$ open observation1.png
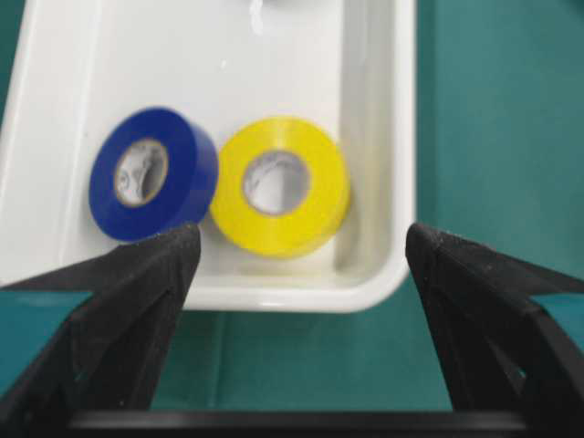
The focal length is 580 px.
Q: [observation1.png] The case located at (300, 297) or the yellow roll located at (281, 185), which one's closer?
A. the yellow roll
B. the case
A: B.
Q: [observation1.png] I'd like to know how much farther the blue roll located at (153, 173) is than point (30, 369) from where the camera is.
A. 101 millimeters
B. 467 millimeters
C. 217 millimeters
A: C.
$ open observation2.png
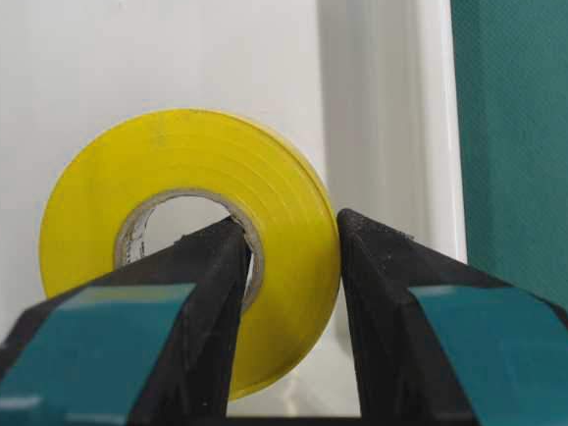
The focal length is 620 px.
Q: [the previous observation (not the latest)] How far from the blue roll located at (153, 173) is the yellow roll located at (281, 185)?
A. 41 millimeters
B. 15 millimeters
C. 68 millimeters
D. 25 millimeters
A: C.
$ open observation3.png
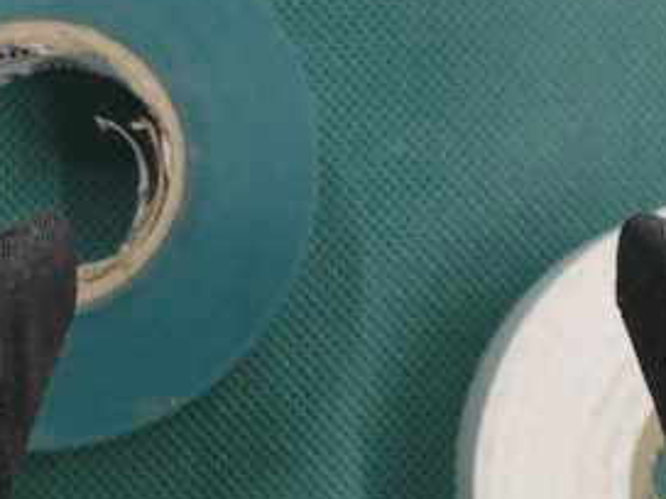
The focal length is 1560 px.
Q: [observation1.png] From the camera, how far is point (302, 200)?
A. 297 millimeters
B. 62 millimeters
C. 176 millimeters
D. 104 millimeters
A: A.
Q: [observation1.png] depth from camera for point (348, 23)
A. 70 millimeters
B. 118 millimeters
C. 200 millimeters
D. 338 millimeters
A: D.
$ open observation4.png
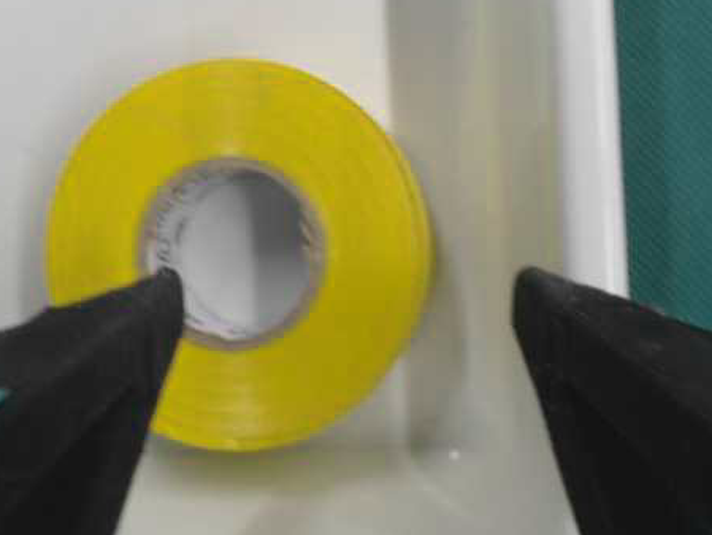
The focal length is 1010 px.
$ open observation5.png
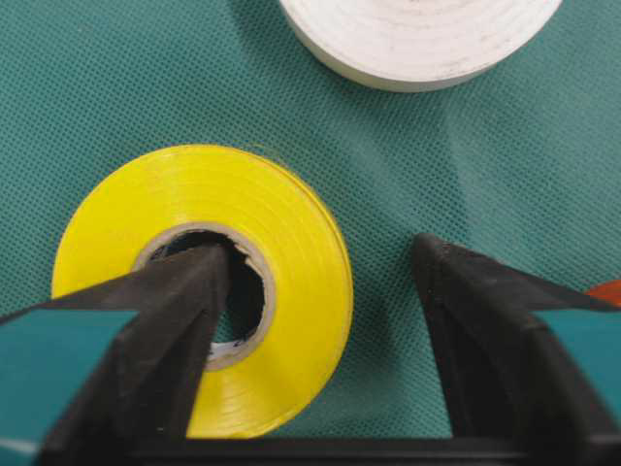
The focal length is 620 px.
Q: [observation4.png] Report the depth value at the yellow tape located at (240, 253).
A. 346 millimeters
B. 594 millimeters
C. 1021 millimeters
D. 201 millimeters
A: D.
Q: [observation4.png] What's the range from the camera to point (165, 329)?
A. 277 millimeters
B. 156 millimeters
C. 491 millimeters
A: B.
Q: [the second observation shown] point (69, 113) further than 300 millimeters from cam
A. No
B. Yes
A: A.
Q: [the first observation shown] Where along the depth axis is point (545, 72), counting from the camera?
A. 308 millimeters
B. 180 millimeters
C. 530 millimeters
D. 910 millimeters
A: A.
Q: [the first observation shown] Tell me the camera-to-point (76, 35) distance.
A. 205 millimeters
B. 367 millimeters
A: B.
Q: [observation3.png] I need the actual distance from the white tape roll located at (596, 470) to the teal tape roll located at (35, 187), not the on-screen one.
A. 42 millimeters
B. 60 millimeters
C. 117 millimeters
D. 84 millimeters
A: D.
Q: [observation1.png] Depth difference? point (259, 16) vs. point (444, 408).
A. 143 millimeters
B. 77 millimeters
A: B.
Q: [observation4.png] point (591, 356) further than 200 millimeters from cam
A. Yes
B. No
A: B.
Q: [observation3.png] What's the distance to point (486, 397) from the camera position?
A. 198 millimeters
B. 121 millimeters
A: A.
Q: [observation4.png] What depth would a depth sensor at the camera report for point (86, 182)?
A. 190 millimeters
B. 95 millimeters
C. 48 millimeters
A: A.
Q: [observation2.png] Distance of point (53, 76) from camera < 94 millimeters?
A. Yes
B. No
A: B.
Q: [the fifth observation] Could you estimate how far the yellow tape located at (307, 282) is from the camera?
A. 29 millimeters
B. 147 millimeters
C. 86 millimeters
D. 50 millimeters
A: B.
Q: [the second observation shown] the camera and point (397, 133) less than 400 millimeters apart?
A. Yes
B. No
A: A.
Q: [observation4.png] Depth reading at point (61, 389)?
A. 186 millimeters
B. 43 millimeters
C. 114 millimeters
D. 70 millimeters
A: C.
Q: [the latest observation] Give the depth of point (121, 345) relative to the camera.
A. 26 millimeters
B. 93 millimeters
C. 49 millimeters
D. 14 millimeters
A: B.
